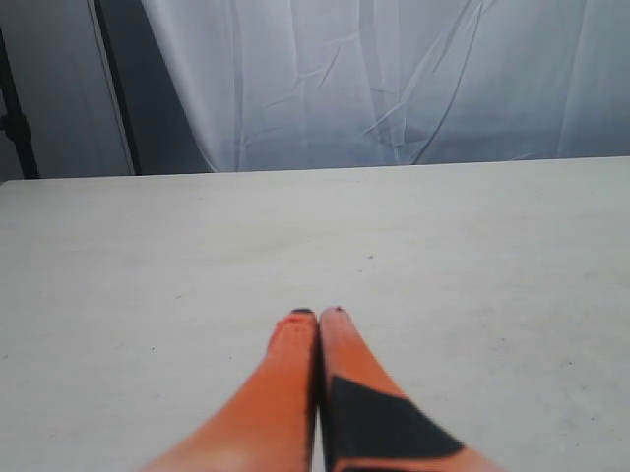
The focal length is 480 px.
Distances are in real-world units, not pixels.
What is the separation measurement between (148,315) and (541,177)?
525mm

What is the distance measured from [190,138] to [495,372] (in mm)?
580

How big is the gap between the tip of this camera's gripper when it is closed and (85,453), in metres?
0.28

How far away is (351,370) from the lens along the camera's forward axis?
8.7cm

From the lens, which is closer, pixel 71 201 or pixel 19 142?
pixel 71 201

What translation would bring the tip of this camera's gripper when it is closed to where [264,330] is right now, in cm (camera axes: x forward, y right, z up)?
(29.1, -4.4, -6.7)

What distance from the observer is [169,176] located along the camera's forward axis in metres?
0.70

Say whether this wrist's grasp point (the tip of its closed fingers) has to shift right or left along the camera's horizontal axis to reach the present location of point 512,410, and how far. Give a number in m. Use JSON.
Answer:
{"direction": "right", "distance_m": 0.133}

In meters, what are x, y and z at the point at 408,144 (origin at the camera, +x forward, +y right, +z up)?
(0.781, 0.152, 0.113)

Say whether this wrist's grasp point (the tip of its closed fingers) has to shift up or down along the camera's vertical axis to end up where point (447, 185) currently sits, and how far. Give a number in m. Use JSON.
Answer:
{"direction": "up", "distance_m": 0.070}

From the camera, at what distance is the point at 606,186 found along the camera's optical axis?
62.7cm

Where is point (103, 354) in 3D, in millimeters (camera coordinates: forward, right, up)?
(393, -169, -113)

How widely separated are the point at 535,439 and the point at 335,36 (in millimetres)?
568

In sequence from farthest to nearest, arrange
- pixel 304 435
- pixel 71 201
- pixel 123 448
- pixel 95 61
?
1. pixel 95 61
2. pixel 71 201
3. pixel 123 448
4. pixel 304 435

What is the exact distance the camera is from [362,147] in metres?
0.78

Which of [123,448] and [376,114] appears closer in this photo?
[123,448]

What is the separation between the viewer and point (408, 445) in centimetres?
6.5

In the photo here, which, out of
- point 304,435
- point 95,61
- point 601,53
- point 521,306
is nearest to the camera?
point 304,435

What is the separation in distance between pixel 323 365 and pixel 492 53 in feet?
2.35

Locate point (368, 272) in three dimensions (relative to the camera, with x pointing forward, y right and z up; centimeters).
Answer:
(47.8, 5.4, -5.8)

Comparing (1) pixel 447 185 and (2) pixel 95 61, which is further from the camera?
(2) pixel 95 61

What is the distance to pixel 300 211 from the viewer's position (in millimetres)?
592

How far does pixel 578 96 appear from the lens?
0.74 m

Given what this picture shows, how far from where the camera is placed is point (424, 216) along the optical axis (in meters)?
0.57

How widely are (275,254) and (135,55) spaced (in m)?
0.63

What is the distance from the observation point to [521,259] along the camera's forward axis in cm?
48.9

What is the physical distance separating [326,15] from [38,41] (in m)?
0.57
